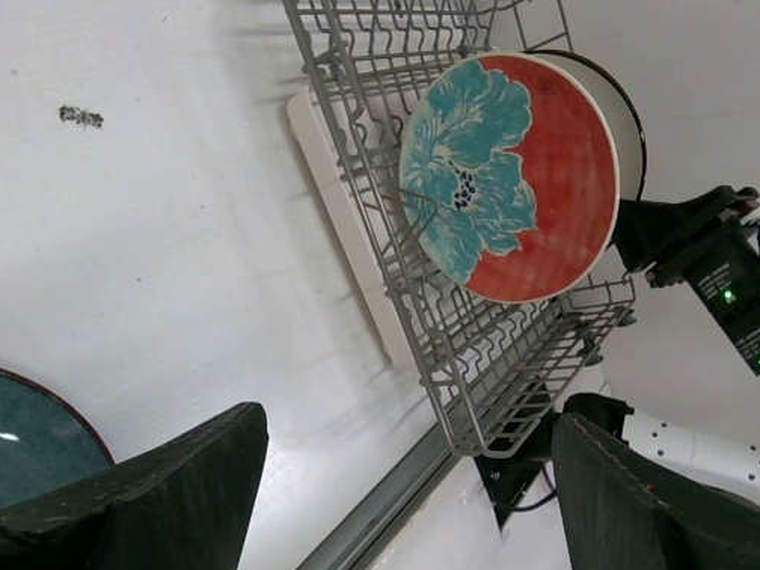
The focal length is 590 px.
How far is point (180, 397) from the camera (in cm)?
44.3
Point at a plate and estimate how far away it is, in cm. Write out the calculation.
Position in the image: (508, 159)
Edge pixels: (509, 53), (509, 302)
Size in pixels = 302 - 53 = 249 px
True size ≈ 21.5 cm
Depth = focal length * true size / size in pixels = 590 * 21.5 / 249 = 50.9 cm
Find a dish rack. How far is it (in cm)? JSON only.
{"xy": [495, 364], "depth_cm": 69.5}
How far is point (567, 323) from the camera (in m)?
0.849
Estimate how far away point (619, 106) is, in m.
0.532
